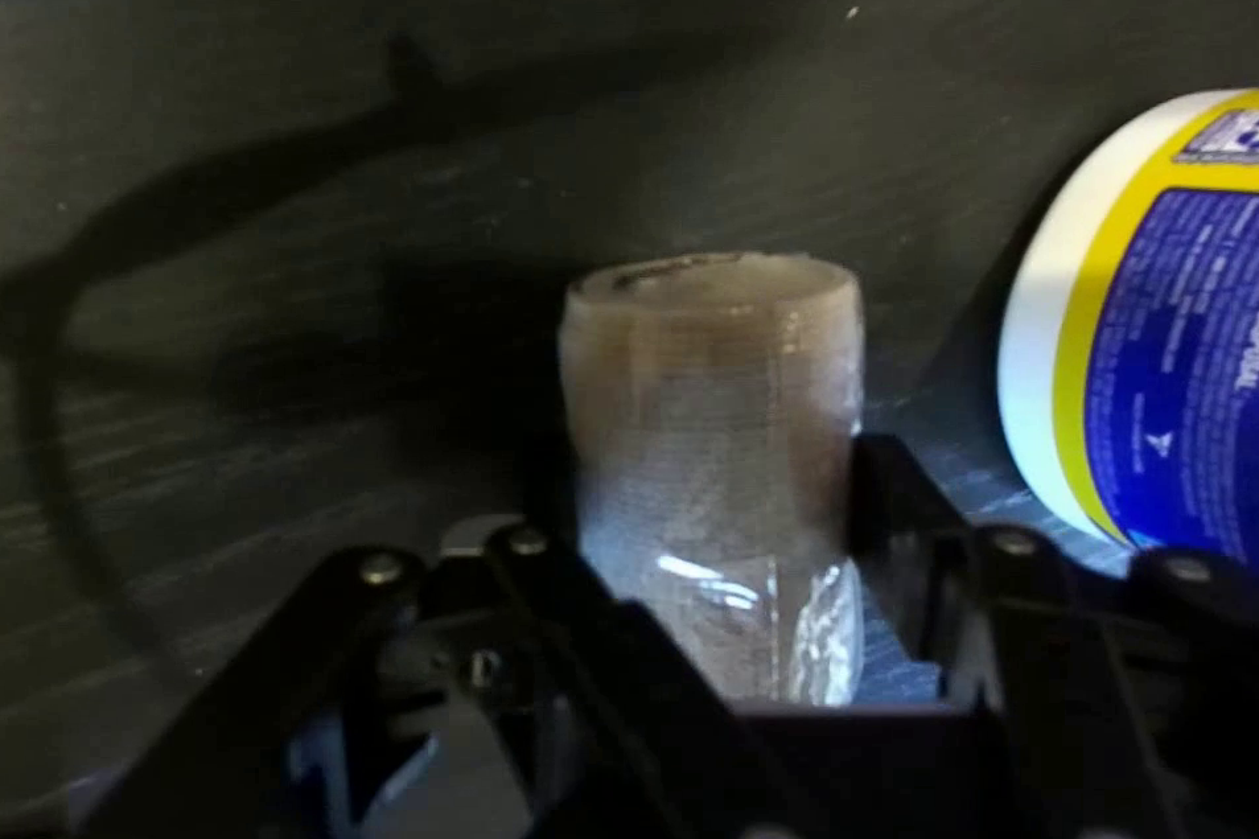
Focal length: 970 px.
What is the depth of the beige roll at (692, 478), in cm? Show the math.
True size ≈ 4.4 cm
Endpoints: (580, 478), (846, 479)
Size in pixels = √((846 - 580)² + (479 - 478)²) = 266 px
Distance = focal length × true size / size in pixels = 970 × 4.4 / 266 = 16.0 cm
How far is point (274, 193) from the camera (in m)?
0.159
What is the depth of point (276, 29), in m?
0.153
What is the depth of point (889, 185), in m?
0.201
